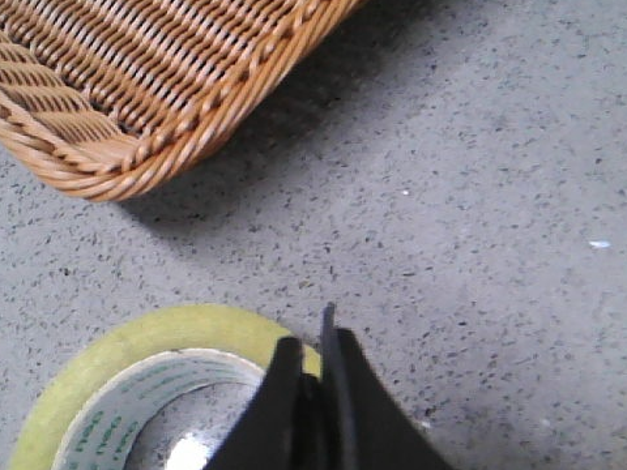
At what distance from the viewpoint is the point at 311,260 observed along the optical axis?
10.44 inches

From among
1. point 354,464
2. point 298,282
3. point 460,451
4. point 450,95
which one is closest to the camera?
point 354,464

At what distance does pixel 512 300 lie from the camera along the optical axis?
250mm

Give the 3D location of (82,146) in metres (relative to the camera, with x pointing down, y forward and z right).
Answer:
(-0.033, 0.238, -0.086)

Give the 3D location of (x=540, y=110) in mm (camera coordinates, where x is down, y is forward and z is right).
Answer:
(-54, 280, 98)

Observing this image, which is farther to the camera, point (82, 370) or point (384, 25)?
point (384, 25)

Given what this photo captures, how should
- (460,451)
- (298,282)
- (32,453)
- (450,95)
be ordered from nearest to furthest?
1. (32,453)
2. (460,451)
3. (298,282)
4. (450,95)

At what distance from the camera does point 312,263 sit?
26.5 centimetres

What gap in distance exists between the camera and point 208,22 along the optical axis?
30.2 cm

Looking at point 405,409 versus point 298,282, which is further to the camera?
point 298,282

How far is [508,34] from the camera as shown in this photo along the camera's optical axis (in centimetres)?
29.7

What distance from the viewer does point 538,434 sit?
0.232 meters

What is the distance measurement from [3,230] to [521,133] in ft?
0.758

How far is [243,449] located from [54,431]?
149 mm

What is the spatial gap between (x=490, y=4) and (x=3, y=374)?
27.0cm

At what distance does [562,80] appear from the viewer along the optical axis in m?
0.284

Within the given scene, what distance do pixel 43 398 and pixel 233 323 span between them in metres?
0.065

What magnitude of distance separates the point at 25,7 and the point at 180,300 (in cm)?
17.2

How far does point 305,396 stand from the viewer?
9.5 centimetres

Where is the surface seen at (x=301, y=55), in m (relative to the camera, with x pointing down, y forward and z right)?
(-0.064, 0.225, -0.004)

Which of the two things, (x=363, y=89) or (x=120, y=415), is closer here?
(x=120, y=415)

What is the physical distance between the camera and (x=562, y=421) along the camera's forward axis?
0.232 m

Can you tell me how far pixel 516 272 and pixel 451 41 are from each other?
115 mm
